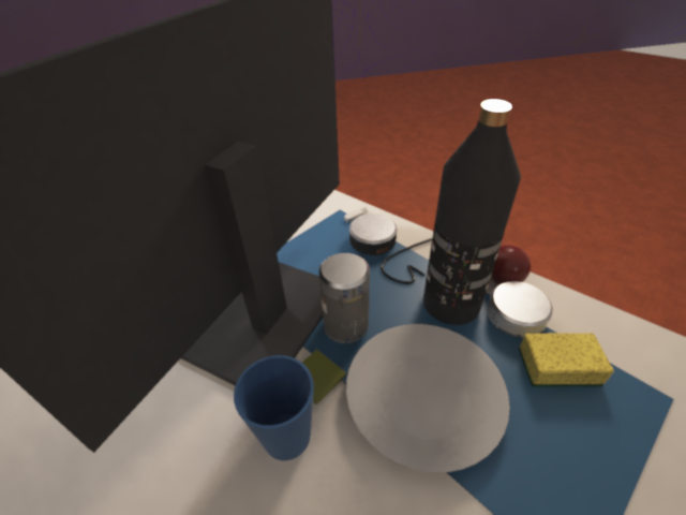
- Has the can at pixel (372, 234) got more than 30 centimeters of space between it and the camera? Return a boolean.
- True
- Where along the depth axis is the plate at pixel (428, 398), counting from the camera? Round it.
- 52 centimeters.
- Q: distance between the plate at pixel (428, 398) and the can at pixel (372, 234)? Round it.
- 30 centimeters.
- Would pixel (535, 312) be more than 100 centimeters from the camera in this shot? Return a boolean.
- False
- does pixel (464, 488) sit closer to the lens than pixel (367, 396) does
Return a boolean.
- True
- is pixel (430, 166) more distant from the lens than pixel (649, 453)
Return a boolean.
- True
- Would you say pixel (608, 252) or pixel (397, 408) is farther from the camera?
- Pixel (608, 252).
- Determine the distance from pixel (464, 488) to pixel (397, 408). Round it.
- 11 centimeters.
